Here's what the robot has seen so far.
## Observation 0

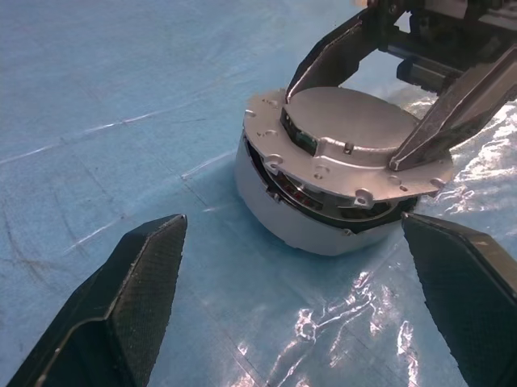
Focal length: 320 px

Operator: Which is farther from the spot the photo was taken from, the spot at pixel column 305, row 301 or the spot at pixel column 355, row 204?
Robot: the spot at pixel column 305, row 301
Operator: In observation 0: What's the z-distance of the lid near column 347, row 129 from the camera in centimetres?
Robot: approximately 12.4 centimeters
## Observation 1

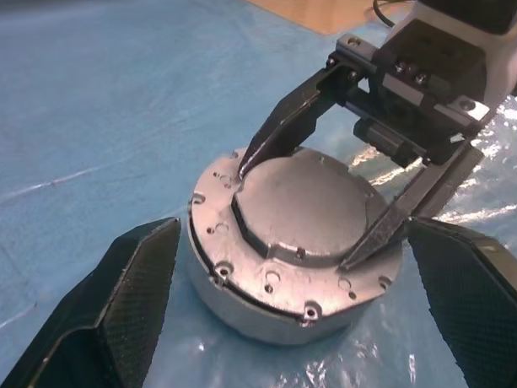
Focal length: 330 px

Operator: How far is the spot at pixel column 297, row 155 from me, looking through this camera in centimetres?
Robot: approximately 16.0 centimeters
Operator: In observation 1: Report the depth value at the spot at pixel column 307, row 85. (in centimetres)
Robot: approximately 15.4 centimeters
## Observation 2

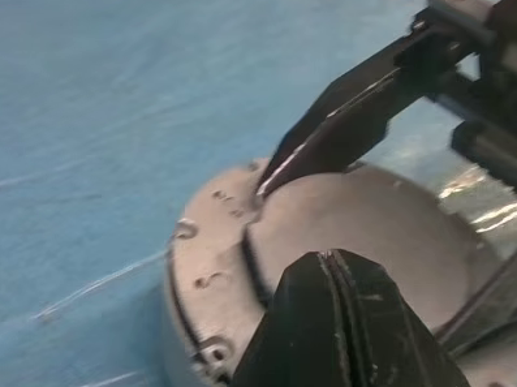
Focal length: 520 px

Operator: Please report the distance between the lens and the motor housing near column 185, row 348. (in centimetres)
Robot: approximately 10.8 centimeters
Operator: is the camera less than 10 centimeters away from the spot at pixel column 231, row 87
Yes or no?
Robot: no
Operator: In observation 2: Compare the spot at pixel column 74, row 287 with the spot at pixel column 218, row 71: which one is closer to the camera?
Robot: the spot at pixel column 74, row 287
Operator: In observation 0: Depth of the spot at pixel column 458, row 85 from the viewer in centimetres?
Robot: approximately 11.7 centimeters
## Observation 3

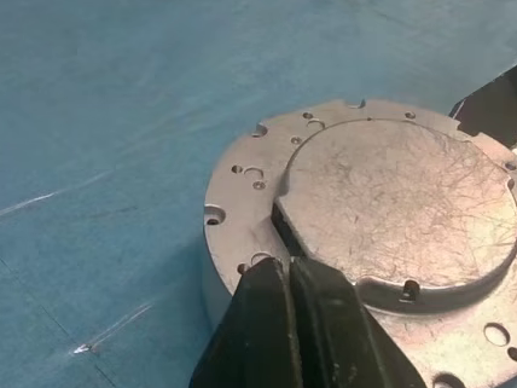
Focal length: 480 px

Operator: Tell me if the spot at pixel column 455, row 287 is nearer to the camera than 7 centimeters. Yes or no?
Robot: no
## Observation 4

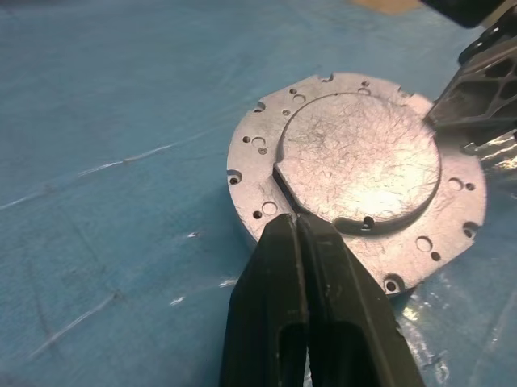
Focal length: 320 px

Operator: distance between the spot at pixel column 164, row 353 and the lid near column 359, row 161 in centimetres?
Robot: approximately 9.4 centimeters
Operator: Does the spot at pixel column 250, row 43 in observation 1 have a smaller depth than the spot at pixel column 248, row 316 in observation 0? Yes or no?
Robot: no
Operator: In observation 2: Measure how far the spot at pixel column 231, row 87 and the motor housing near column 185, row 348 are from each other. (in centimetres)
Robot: approximately 16.5 centimeters
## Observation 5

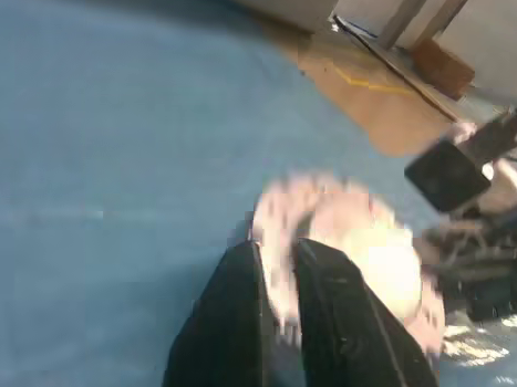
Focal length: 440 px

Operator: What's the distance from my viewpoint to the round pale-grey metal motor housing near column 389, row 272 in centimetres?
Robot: approximately 16.4 centimeters
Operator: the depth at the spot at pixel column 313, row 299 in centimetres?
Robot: approximately 7.7 centimeters
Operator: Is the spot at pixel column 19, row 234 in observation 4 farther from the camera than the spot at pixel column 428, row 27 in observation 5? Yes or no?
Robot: no
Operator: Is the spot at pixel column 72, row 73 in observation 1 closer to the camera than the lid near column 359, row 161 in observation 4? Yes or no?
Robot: no
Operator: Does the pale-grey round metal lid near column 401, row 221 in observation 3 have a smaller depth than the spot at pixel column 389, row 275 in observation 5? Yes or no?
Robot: yes
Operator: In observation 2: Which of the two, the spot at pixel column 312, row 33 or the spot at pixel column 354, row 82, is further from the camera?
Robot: the spot at pixel column 312, row 33
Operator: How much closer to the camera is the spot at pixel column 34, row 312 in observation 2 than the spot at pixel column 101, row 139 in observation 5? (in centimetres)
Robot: 12.2 centimeters
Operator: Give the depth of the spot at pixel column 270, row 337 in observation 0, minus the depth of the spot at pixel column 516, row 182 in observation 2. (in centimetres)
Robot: -2.5 centimeters
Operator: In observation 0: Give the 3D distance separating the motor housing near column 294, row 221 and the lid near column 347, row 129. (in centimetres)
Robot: approximately 4.2 centimeters
